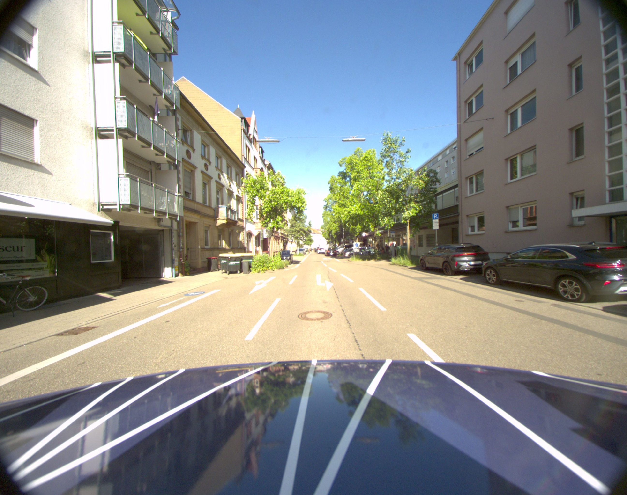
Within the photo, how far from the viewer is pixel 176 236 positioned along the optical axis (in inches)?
510

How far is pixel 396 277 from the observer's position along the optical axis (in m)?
11.8

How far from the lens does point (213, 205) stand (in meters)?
17.7

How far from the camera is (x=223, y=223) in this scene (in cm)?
1766

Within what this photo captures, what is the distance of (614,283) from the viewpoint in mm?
5015

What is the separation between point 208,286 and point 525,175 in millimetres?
17495

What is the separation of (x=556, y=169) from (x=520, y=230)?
10.9 feet

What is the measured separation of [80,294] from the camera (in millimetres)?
7604

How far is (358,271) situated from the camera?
14852mm

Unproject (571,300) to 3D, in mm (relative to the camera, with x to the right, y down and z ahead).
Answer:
(6700, 1326, 5745)

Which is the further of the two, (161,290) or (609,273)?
(161,290)

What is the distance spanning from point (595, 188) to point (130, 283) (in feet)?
68.9

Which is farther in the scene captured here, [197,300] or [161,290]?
[161,290]

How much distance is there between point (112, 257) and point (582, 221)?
64.2 feet

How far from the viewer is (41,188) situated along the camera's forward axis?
260 inches

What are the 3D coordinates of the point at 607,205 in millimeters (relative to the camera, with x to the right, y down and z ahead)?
(11056, -1685, 8315)

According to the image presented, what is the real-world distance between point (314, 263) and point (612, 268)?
1895cm

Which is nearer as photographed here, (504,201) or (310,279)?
(310,279)

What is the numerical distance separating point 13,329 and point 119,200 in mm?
4670

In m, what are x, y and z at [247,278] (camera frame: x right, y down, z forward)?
(-4.11, 1.74, 13.54)

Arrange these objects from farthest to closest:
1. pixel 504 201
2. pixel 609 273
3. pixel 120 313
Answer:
pixel 504 201, pixel 120 313, pixel 609 273

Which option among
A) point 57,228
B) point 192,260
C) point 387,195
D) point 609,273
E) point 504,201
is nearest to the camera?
point 609,273

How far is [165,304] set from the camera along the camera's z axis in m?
7.55
